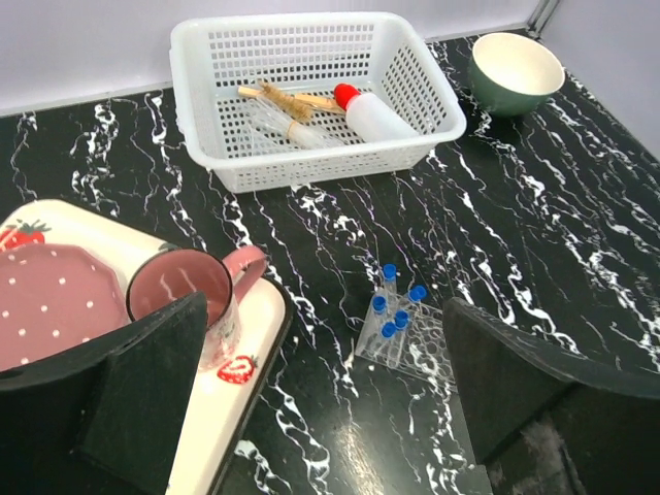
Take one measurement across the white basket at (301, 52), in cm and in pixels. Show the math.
True size ≈ 35.3 cm
Edge pixels: (176, 110), (445, 78)
Apparent size = √((445 - 176)² + (110 - 78)²) = 271 px
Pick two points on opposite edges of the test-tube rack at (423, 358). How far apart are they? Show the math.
True size ≈ 8.8 cm
Edge pixels: (403, 373), (425, 305)
Apparent size = √((425 - 403)² + (373 - 305)²) = 71 px
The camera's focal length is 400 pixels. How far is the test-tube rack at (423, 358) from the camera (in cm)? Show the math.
Distance from the camera = focal length · true size / apparent size = 400 · 8.8 / 71 = 49.6 cm
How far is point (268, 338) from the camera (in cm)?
44.3
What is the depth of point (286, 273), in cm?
49.3
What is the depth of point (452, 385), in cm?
44.9
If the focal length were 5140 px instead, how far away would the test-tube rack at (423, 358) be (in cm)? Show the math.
Distance from the camera = focal length · true size / apparent size = 5140 · 8.8 / 71 = 637.1 cm
